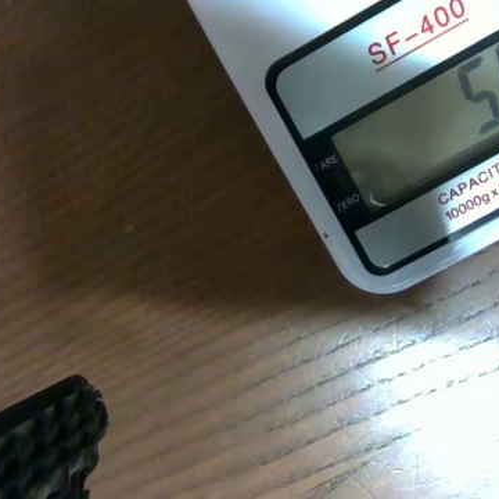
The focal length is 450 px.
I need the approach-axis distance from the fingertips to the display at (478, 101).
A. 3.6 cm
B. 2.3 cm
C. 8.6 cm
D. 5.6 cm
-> A.
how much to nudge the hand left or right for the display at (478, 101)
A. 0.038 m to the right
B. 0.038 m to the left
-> A.
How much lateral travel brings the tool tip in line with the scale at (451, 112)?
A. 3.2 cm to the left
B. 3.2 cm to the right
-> B.
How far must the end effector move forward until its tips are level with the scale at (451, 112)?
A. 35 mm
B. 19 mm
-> A.
